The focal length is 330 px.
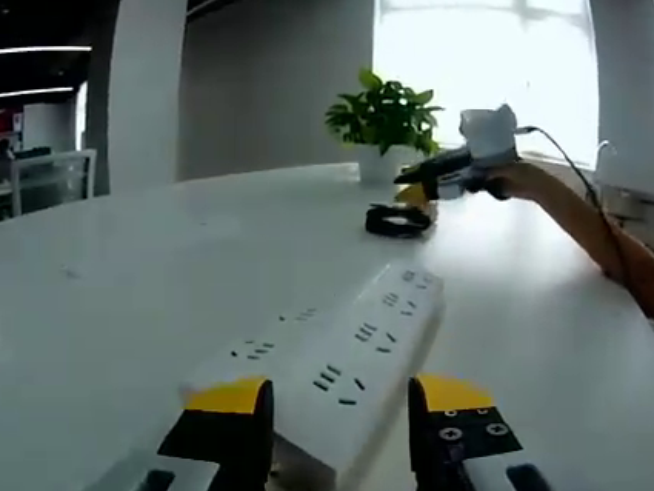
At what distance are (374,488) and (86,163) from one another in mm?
1620

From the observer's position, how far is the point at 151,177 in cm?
282.1

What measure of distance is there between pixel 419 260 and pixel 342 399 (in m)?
0.27

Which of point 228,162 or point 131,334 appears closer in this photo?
point 131,334

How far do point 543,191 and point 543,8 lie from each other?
2251 millimetres

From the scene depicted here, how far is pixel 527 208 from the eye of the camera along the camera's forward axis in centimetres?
73.9

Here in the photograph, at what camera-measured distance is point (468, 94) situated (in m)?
1.95

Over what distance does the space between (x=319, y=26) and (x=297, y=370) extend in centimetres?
289.5

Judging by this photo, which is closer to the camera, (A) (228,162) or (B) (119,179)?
(B) (119,179)

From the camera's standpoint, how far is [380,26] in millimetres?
2109

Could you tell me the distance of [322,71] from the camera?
2.42 metres

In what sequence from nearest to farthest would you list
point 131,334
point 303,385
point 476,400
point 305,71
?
point 476,400
point 303,385
point 131,334
point 305,71

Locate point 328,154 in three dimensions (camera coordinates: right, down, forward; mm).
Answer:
(12, -750, 2624)

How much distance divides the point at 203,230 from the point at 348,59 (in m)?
2.36

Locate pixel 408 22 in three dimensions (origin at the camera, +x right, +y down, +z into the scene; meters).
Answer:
(0.615, -1.685, 1.987)

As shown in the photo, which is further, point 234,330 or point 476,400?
point 234,330

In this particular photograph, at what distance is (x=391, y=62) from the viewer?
216.3cm

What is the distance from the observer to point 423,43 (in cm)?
199.0

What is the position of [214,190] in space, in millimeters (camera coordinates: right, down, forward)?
(-292, -141, 802)

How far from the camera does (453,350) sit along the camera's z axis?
8.37 inches

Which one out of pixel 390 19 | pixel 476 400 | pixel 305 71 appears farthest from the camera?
pixel 305 71

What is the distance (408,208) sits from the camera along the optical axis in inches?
19.68

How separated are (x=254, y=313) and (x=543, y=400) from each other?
223mm
